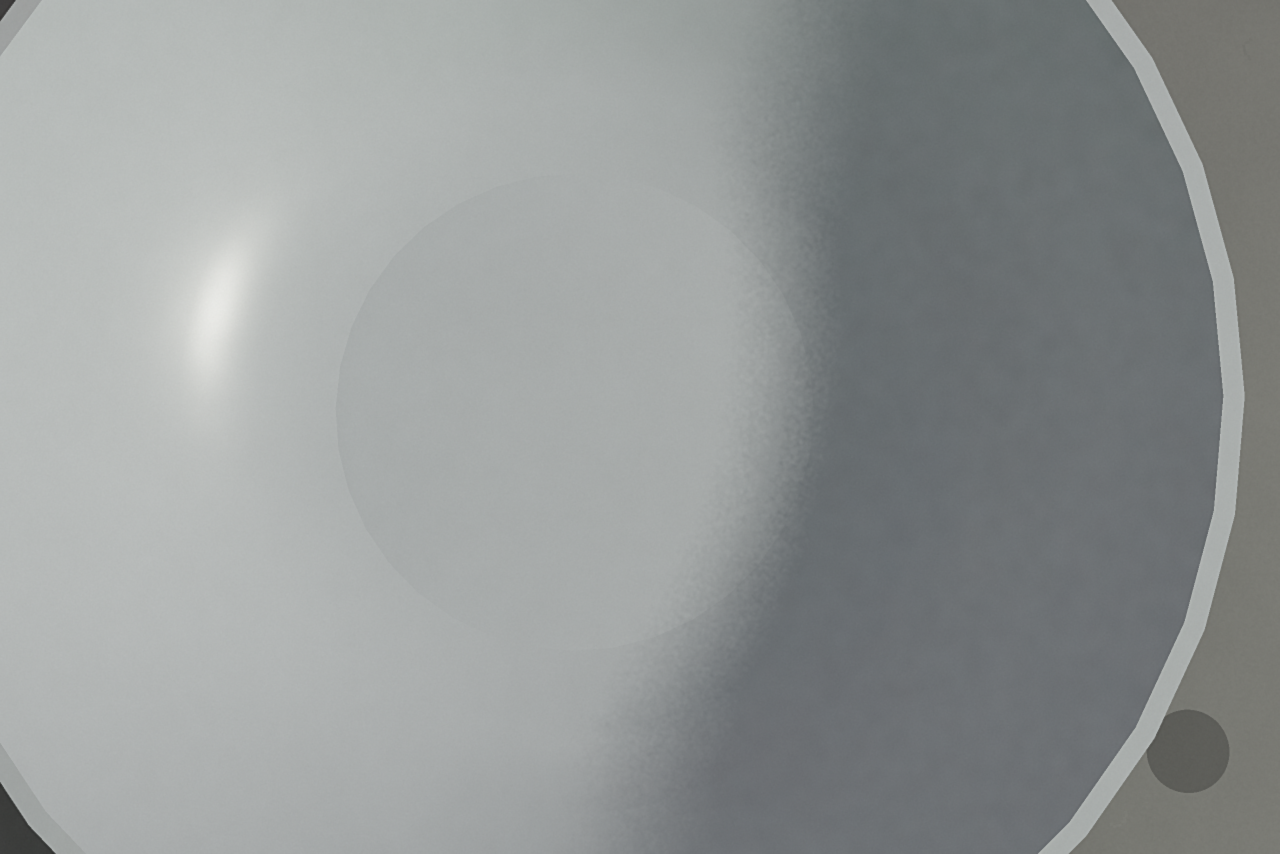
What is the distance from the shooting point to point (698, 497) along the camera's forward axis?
32.9 centimetres

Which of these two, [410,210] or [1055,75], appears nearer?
[1055,75]

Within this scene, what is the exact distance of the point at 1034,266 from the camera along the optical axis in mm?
310

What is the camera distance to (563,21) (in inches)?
12.76

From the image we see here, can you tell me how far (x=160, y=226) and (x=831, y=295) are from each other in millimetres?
110

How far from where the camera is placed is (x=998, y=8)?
29.7cm

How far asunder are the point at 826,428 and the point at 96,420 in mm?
118

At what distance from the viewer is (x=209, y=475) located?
32.2 centimetres

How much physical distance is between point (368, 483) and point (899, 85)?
0.356 feet

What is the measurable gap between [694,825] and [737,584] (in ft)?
0.134

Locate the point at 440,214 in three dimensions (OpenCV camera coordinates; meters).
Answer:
(-0.033, -0.036, 0.331)

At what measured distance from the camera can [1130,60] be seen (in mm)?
282

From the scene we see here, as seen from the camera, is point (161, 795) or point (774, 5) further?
point (774, 5)

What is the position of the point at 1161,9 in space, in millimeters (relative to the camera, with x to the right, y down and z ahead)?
(89, -71, 337)

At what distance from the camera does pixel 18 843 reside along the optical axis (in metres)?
0.330

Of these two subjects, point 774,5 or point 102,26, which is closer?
point 102,26

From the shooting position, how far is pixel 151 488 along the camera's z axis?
0.316 m

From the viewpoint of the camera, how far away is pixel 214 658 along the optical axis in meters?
0.313

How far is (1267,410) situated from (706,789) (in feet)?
0.375

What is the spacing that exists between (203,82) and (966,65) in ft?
0.392

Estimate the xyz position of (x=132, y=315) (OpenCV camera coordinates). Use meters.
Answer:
(-0.081, -0.018, 0.315)
